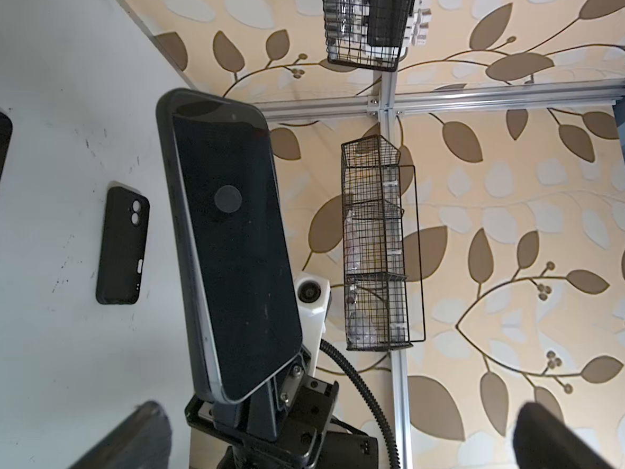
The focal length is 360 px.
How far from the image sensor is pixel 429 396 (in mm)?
701

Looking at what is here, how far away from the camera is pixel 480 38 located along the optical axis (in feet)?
2.045

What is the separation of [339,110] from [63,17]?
0.531 meters

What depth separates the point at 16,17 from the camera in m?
0.384

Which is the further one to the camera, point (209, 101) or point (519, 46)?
point (519, 46)

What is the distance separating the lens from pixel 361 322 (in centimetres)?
62.7

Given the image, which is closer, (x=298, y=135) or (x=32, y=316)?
(x=32, y=316)

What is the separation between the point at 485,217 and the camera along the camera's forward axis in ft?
2.448

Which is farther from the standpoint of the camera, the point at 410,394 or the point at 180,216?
the point at 410,394

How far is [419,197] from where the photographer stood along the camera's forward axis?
0.775m

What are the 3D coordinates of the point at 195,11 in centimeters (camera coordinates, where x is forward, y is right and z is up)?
(59.0, -19.0, 34.4)

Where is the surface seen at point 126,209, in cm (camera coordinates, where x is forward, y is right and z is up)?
(53.2, -26.3, 3.5)

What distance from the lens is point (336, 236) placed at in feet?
2.627

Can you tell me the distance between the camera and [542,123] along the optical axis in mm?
765

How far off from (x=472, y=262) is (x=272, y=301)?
63.5cm

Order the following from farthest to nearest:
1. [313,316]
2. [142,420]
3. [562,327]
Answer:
[562,327], [313,316], [142,420]

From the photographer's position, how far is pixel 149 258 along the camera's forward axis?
0.593m

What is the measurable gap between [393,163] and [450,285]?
0.271 meters

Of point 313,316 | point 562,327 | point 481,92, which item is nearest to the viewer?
point 313,316

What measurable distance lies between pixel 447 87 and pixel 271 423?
758 mm

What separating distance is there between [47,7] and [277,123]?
0.501 m

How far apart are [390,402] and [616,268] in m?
0.537

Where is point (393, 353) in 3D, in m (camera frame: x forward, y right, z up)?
(0.703, 0.165, -0.221)
